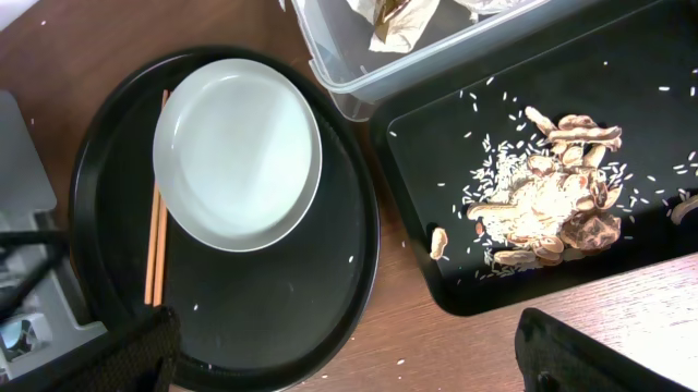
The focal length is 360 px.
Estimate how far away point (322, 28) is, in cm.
29.7
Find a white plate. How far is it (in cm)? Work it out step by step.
Pixel: (236, 152)
Opposite edges: (237, 59), (237, 252)
Apparent span = 252 - 59 = 193 px
Actual span ~ 19.2 cm
Distance = focal length * actual span / apparent span = 360 * 19.2 / 193 = 35.8 cm
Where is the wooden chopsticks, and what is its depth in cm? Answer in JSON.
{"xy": [156, 245], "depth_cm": 39.7}
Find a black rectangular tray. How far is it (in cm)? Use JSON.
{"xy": [437, 152], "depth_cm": 31.8}
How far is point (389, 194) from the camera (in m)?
0.332
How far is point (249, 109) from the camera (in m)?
0.358
